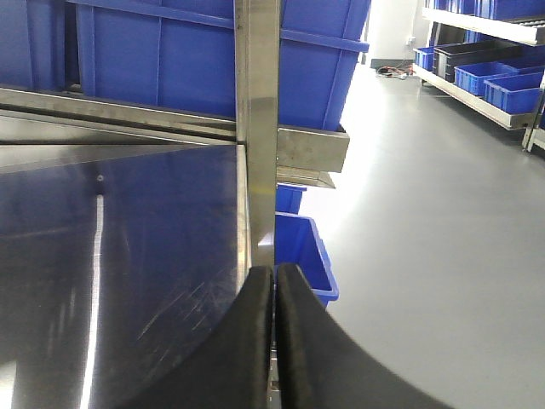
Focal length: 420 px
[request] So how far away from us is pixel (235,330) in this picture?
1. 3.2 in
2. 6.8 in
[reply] 1
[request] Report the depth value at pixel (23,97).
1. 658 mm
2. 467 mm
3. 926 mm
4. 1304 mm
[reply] 1
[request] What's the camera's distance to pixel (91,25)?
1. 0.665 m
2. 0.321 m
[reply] 1
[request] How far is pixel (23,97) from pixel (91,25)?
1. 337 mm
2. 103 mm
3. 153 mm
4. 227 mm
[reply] 3
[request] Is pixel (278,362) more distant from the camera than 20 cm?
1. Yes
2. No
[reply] 2
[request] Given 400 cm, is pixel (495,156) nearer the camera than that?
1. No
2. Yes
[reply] 2
